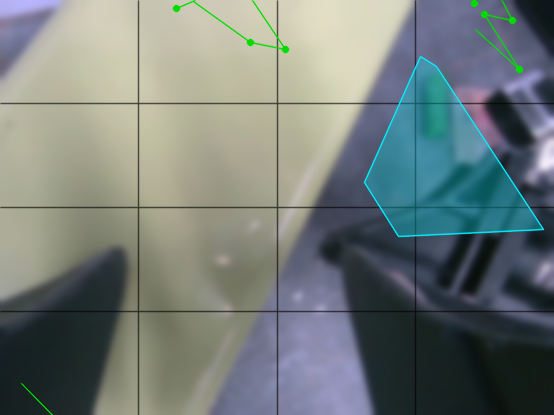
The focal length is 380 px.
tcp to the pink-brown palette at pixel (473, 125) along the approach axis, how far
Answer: Around 23.3 cm to go.
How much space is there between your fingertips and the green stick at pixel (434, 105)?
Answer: Approximately 33.2 cm.
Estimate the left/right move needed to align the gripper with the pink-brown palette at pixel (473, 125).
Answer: 25.2 cm to the right, roughly.
